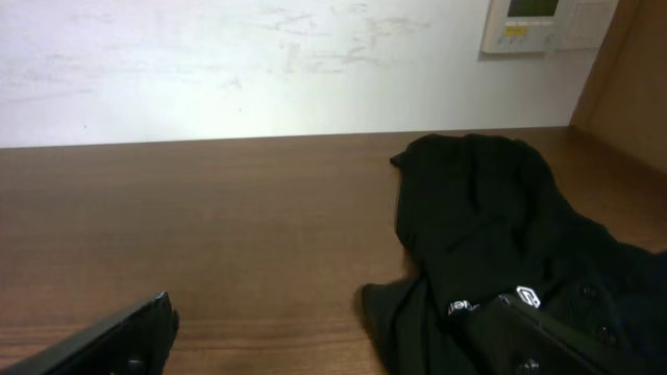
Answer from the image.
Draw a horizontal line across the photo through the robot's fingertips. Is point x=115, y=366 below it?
Yes.
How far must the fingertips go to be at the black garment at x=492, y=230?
12.7 inches.
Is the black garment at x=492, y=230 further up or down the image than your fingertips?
Up.
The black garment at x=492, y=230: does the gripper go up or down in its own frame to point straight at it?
Down.
